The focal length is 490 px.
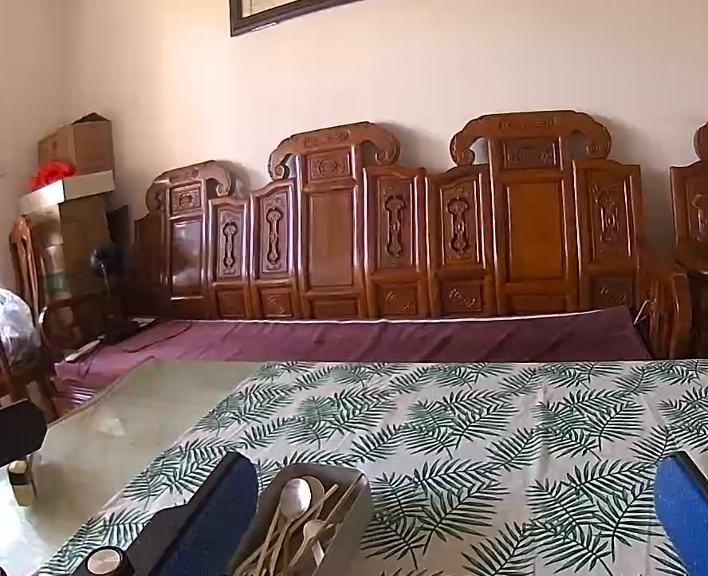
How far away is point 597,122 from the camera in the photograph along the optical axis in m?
1.337

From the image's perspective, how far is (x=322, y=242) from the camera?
5.789 feet

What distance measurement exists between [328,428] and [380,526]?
10.36 inches

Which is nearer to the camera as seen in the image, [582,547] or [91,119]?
[582,547]

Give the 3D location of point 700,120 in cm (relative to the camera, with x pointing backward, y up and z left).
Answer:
(-122.2, 57.0, -107.2)

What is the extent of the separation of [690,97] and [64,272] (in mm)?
2497

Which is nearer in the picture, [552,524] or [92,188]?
[552,524]

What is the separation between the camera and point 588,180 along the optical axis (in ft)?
4.510

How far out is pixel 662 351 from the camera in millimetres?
965

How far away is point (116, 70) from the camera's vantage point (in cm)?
210.0

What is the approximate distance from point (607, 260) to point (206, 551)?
1.511 meters

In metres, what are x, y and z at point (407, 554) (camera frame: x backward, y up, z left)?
(-0.478, -0.290, -0.048)

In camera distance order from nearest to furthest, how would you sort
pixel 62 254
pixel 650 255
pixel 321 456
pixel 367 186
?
pixel 321 456 → pixel 650 255 → pixel 367 186 → pixel 62 254

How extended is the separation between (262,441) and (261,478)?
10.7 centimetres

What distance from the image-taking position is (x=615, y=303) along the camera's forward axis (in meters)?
1.355

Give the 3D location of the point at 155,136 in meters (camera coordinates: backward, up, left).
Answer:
(-2.083, 0.696, 0.947)

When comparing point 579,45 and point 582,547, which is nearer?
point 582,547

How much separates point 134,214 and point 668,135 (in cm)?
228.3

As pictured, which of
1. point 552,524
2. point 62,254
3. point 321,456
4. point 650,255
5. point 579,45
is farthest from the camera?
point 62,254

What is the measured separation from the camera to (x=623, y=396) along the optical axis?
2.284ft

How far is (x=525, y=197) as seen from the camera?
146.4 cm

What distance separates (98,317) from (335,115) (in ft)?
4.232

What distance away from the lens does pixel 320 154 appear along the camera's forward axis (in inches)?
68.58
